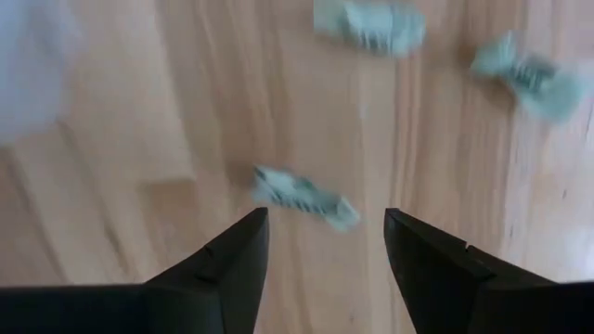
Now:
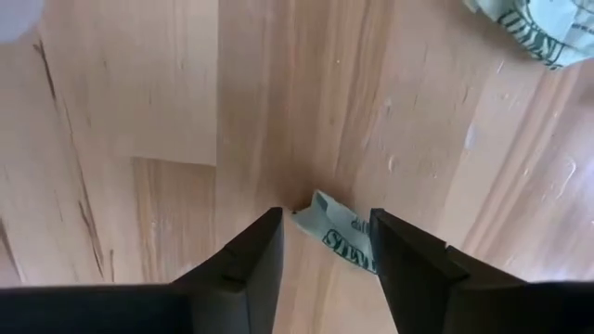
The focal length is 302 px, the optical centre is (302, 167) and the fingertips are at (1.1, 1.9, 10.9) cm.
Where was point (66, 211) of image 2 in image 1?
[95, 229]
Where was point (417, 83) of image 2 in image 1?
[311, 84]
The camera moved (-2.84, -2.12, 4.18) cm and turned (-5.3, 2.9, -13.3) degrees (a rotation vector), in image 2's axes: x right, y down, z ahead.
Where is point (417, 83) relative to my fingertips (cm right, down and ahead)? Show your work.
Same point in image 1: (311, 84)
Lens distortion: small
With the camera's turn undone = (311, 84) rotated by (5.3, -2.9, 13.3) degrees = (319, 56)
Disparity in x = 319 - 417 = -98 px
Pixels from centre = 319 - 302 = 17 px
Depth = (focal length * move right - pixels from centre * move ahead) / disparity = (302 * (-2.84) - 17 * 4.18) / (-98) = (-857.68 - 71.06) / (-98) = -928.74 / (-98) = 9.5 cm
Right of the camera = (x - centre x) * depth / focal length = (417 - 302) * 9.5 / 302 = 3.6 cm
Down from the camera = (y - centre y) * depth / focal length = (83 - 167) * 9.5 / 302 = -2.6 cm
From the fingertips = (right, down, depth) - fingertips = (3.6, -2.6, 9.5) - (1.1, 1.9, 10.9) = (2.5, -4.5, -1.4) cm
Between the fingers? no
